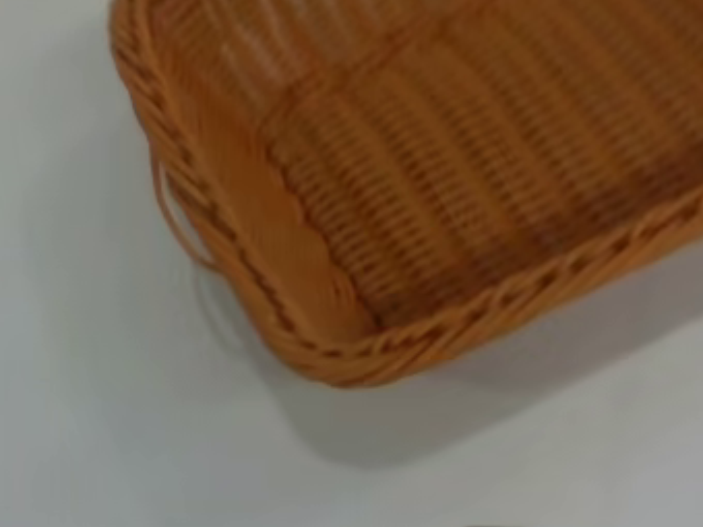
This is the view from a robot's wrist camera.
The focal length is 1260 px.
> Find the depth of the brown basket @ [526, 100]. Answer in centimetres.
50.6 centimetres
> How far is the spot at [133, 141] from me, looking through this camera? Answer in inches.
21.1 inches
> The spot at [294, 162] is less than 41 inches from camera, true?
yep
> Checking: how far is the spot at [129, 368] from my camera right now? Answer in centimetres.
49.3 centimetres
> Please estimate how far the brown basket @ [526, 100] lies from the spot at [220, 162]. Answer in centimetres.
13.1 centimetres
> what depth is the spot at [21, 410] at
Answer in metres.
0.493 metres
